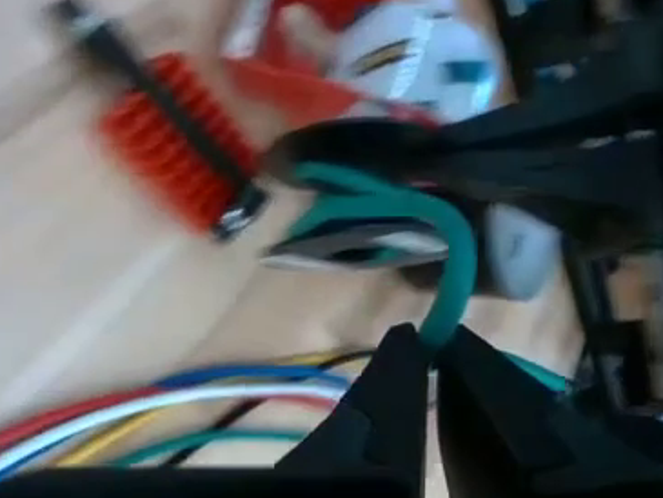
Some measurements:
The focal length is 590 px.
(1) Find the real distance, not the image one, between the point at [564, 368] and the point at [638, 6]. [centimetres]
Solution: 48.6 cm
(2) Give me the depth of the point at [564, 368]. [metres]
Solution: 0.616 m
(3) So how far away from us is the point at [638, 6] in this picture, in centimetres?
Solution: 20.3 cm
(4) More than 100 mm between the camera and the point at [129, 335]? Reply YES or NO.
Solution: YES
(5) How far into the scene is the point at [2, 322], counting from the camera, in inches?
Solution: 7.9 in
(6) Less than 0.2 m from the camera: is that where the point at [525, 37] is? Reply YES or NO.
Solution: NO
